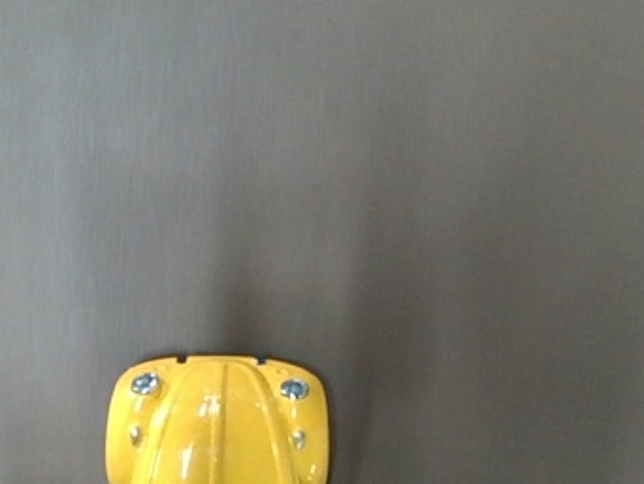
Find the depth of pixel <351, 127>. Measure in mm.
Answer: approx. 158 mm
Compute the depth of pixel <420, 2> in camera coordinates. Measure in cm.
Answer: approx. 15.9 cm
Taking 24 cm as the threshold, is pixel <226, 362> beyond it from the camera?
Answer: no
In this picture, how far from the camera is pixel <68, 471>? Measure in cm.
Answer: approx. 15.5 cm
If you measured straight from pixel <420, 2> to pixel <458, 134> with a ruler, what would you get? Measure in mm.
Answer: approx. 28 mm
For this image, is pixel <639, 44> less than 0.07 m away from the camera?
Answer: no
